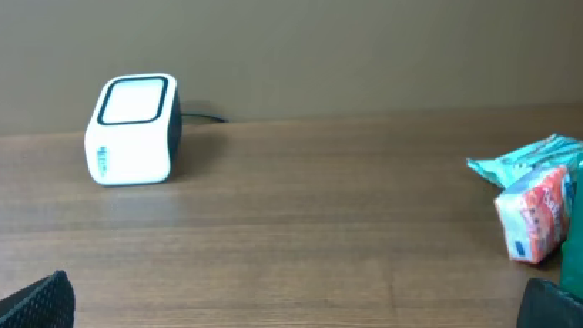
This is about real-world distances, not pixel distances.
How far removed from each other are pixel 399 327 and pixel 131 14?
1.584 ft

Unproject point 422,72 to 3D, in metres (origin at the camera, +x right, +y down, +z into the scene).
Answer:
(0.176, -0.123, 0.610)

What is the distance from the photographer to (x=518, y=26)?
57.7 centimetres

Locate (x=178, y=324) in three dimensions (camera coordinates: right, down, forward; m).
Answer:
(-0.081, 0.115, 0.341)

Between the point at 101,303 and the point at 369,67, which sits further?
the point at 369,67

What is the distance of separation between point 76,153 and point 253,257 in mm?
326

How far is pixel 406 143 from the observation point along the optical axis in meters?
0.55

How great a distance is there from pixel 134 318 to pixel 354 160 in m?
0.28

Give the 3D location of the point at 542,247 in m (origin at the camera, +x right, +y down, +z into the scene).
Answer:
(0.190, 0.063, 0.352)

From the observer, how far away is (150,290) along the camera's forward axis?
1.220 feet

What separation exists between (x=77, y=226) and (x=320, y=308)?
0.26 metres

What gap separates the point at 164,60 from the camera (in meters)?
0.61

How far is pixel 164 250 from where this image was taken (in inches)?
16.33

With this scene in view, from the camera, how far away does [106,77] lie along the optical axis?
2.040ft

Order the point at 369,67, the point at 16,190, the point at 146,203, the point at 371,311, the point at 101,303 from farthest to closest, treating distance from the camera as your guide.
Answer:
1. the point at 369,67
2. the point at 16,190
3. the point at 146,203
4. the point at 101,303
5. the point at 371,311

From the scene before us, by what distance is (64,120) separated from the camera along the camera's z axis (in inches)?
25.79

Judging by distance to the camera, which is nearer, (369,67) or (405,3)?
(405,3)

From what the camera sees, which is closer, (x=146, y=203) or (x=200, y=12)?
(x=146, y=203)

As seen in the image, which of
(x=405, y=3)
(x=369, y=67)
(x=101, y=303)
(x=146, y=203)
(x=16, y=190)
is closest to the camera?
(x=101, y=303)

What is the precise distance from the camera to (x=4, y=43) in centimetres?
60.0

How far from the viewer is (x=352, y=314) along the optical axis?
336 millimetres

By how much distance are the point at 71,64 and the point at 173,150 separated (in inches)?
8.58

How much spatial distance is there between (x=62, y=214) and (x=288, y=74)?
0.32 metres
